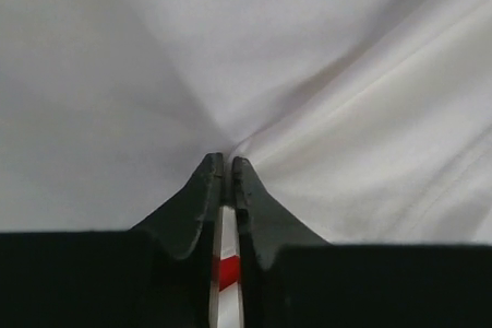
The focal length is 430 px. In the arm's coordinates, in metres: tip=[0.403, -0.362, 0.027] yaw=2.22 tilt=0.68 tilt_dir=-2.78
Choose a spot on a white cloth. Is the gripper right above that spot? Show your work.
White cloth: at (352, 18)
Spot straight below the gripper: (228, 169)
Error right in the picture ≈ 0.046 m
Error up in the picture ≈ 0.052 m
Picture right, in the arm's axes = (cos(yaw), sin(yaw)) = (cos(2.22), sin(2.22)) = (-0.605, 0.797)
Picture up, in the arm's axes = (-sin(yaw), cos(yaw)) = (-0.797, -0.605)
Move = error right * picture right + error up * picture up = 0.046 * (-0.605, 0.797) + 0.052 * (-0.797, -0.605) = (-0.069, 0.005) m
Target = tip + move = (0.403, -0.362) + (-0.069, 0.005) = (0.334, -0.357) m
Length of the move = sqrt((-0.069)^2 + 0.005^2) = 0.069 m
Lined up (within 0.02 m)? 0.069 >= 0.02, so no
